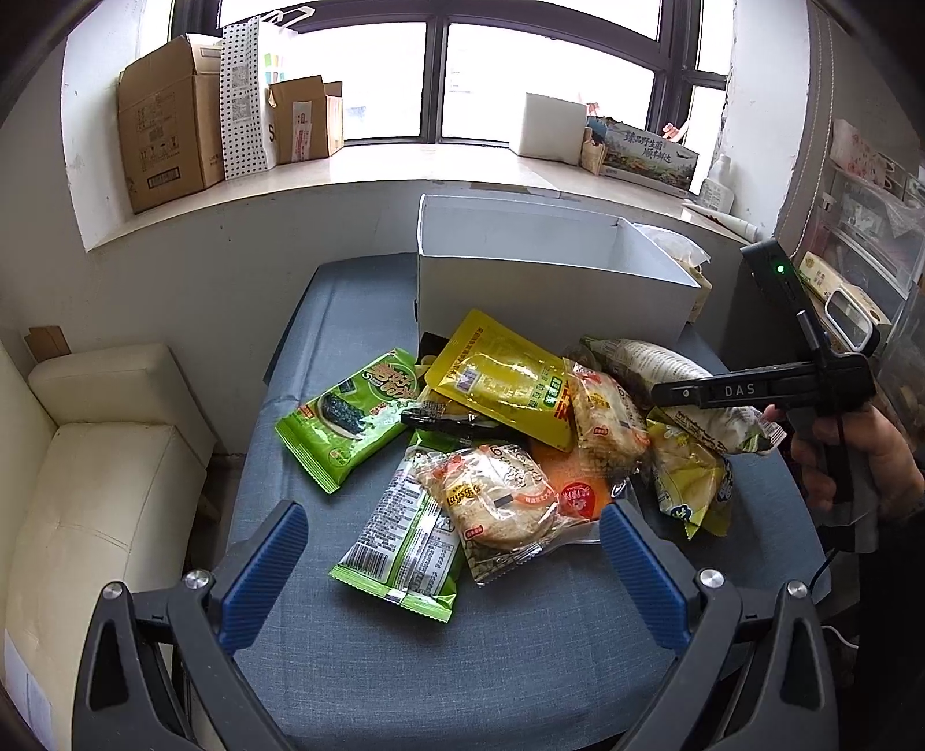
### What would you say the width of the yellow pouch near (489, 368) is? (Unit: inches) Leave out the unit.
4.3

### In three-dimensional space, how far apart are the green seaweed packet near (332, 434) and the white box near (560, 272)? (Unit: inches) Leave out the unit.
9.1

